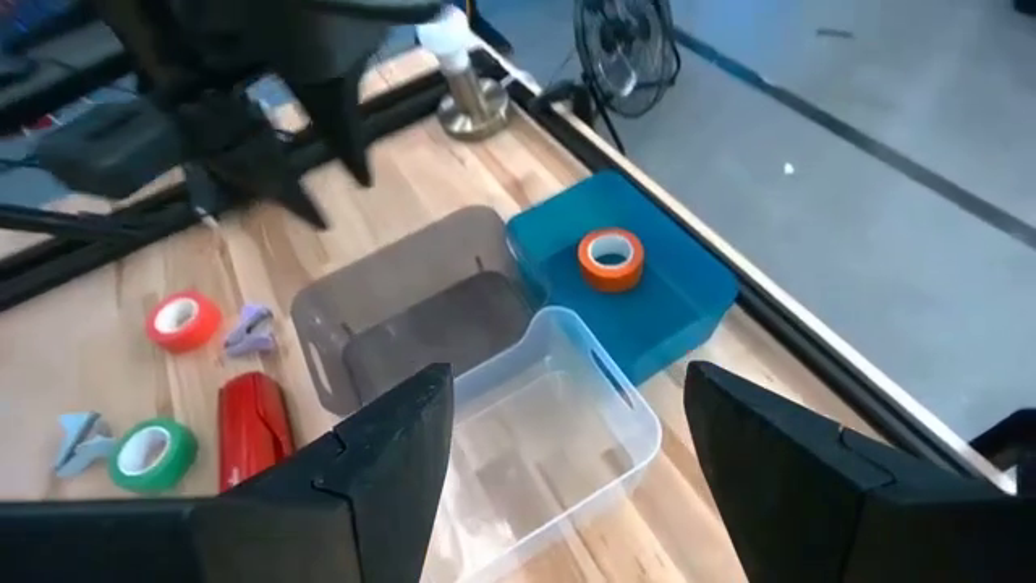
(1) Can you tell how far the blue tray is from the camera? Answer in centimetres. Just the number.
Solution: 47.8
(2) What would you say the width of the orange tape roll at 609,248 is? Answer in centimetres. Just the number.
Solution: 6.1
